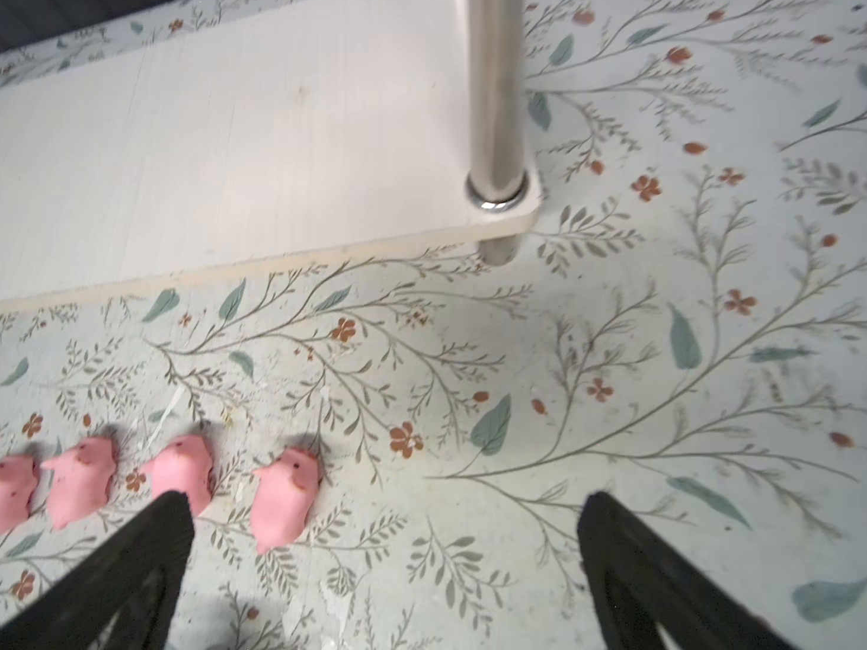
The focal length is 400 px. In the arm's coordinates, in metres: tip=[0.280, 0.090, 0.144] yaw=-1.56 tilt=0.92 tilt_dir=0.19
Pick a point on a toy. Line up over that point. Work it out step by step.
Toy: pixel (285, 493)
Spot straight below the gripper: (442, 494)
Gap right in the picture ≈ -0.079 m
Gap up in the picture ≈ 0.002 m
Picture right, in the arm's axes = (cos(yaw), sin(yaw)) = (cos(-1.56), sin(-1.56)) = (0.011, -1.000)
Picture up, in the arm's axes = (-sin(yaw), cos(yaw)) = (1.000, 0.011)
Move = gap right × picture right + gap up × picture up = -0.079 × (0.011, -1.000) + 0.002 × (1.000, 0.011) = (0.001, 0.079) m
New position = tip + move = (0.280, 0.090) + (0.001, 0.079) = (0.281, 0.169) m
Length of the move = √(0.001² + 0.079²) = 0.079 m
Lined up before the move (within 0.02 m)? 0.079 ≥ 0.02, so no
